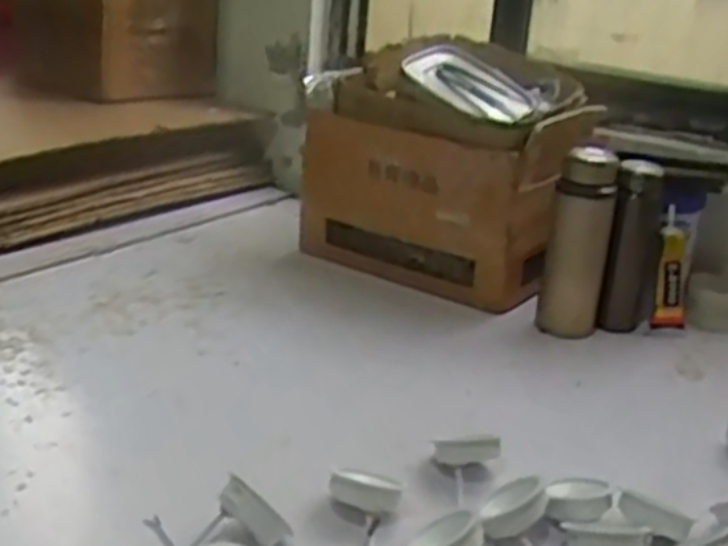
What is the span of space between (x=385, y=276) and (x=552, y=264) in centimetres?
26.7

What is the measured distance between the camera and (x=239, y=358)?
3.497ft

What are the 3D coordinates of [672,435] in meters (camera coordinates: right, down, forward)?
(0.342, 0.180, 0.994)

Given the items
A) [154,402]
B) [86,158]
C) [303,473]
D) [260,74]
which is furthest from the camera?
[260,74]

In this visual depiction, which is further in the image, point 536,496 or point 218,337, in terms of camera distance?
point 218,337

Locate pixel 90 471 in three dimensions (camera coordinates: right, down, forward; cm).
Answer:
(-24.8, 18.0, 83.6)

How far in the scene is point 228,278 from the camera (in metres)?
1.32

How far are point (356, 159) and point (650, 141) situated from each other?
0.48 metres

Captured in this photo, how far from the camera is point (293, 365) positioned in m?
1.06

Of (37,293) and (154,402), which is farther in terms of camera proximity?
(37,293)

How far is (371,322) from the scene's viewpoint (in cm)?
120.0

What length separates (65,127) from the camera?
1.49 m

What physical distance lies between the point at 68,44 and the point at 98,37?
0.06m

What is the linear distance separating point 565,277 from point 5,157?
0.81 meters

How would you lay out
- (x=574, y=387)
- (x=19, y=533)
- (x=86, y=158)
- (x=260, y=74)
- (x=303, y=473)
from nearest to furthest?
(x=19, y=533) < (x=303, y=473) < (x=574, y=387) < (x=86, y=158) < (x=260, y=74)

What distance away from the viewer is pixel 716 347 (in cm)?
119.7

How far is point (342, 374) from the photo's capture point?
1.05 m

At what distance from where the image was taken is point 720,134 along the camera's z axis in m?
1.41

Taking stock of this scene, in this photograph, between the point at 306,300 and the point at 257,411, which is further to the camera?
the point at 306,300

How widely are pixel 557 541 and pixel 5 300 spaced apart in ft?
2.46

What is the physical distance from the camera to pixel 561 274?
122.5 centimetres

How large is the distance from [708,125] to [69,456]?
3.588 feet

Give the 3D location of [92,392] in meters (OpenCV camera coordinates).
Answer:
(-0.285, 0.126, 0.966)
